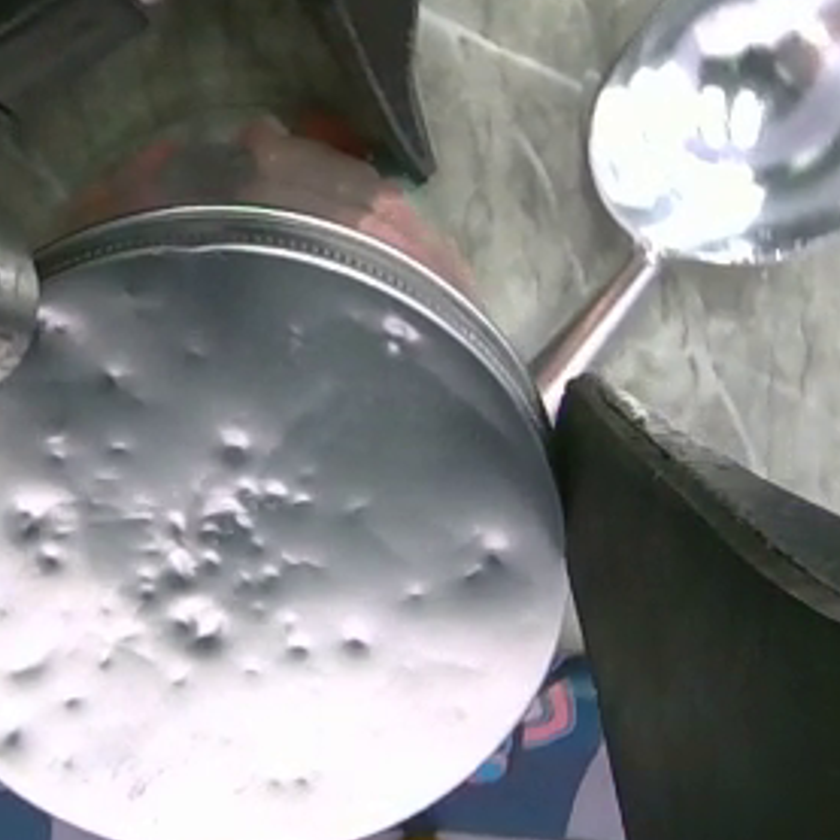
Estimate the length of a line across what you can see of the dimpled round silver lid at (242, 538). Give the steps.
True size ≈ 8.3 cm
Opposite edges: (50, 809), (431, 273)
Size in the image = √((431 − 50)² + (809 − 273)²) = 658 px
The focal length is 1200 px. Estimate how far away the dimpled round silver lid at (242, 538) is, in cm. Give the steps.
Distance = focal length × true size / size in the image = 1200 × 8.3 / 658 = 15.1 cm
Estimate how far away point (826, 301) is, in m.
0.237
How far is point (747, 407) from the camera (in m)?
0.243
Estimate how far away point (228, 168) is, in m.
0.159
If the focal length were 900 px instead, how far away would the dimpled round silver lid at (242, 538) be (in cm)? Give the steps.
Distance = focal length × true size / size in the image = 900 × 8.3 / 658 = 11.4 cm
